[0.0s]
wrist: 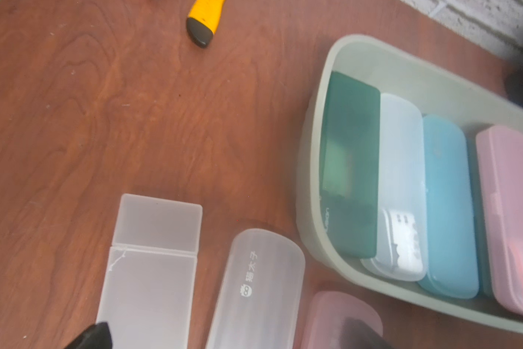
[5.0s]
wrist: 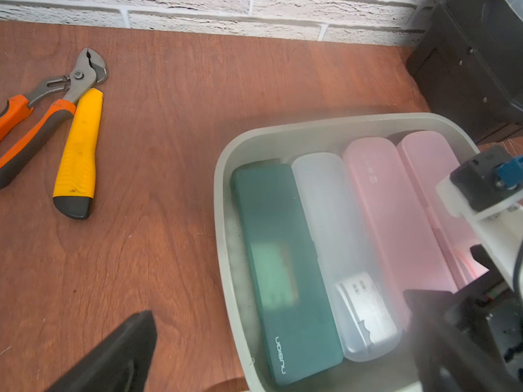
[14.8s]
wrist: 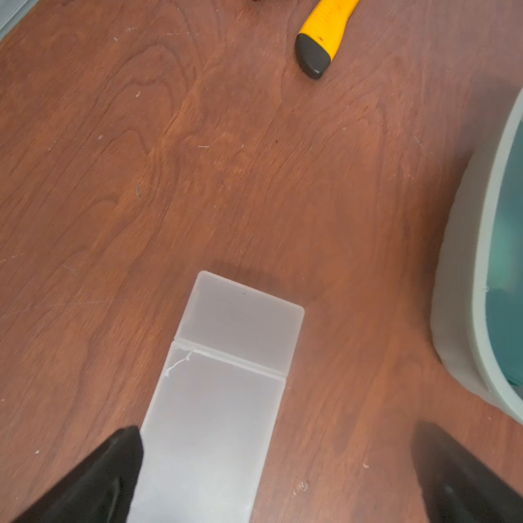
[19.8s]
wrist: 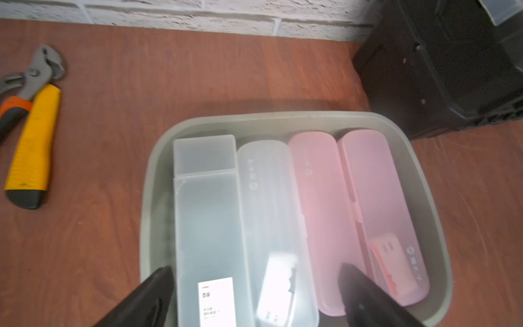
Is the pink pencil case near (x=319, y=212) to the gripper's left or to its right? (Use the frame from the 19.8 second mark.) right
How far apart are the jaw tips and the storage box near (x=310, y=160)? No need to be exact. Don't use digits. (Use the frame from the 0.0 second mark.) seventeen centimetres
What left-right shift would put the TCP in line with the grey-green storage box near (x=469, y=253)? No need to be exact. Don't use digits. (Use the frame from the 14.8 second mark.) twelve centimetres to the right
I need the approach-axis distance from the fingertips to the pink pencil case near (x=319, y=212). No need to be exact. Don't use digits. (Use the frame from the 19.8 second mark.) thirteen centimetres
